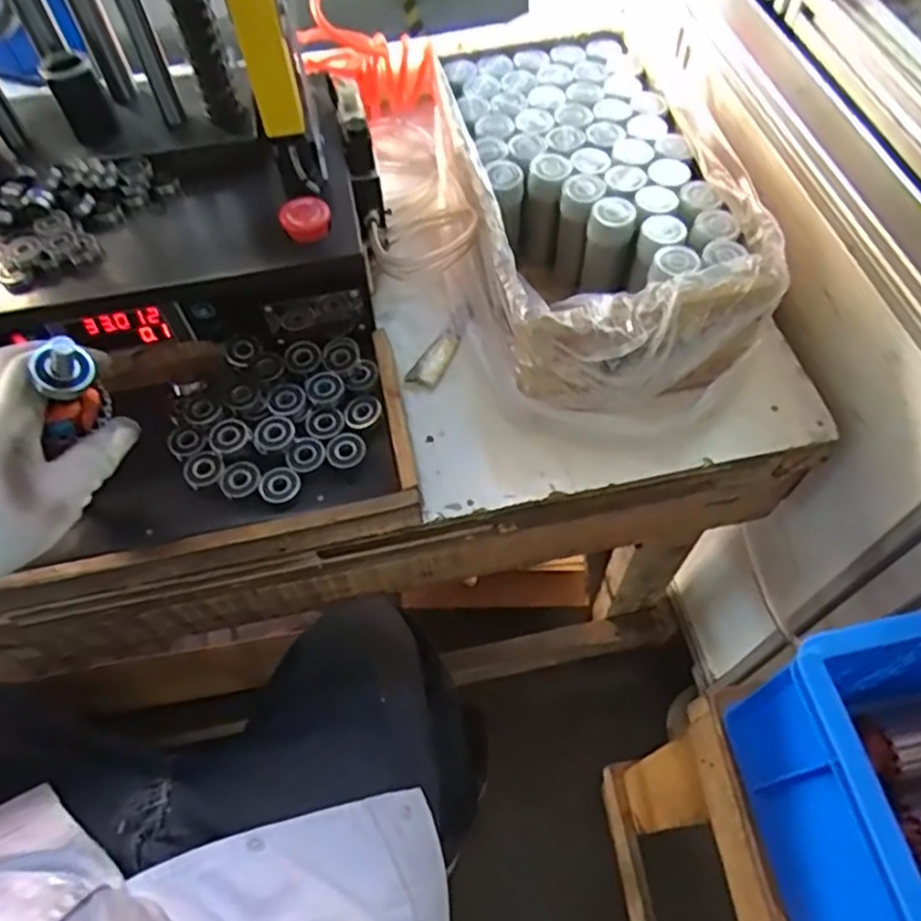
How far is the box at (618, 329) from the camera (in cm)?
62.6
